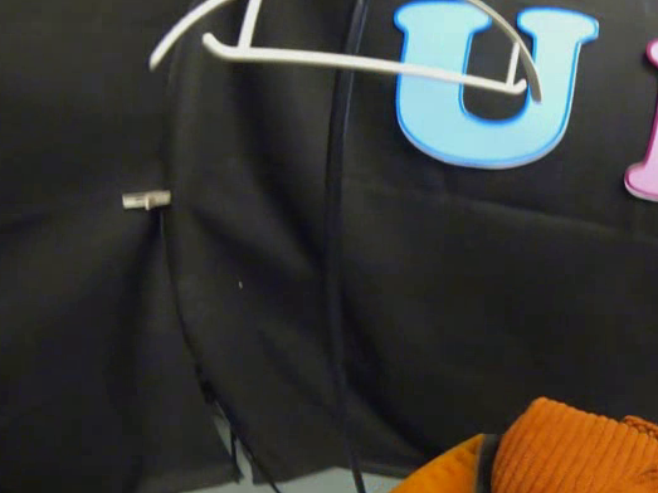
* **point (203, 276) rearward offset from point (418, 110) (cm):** 33.0
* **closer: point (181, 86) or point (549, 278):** point (549, 278)
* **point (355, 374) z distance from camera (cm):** 77.8
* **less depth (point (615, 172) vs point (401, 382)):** point (615, 172)
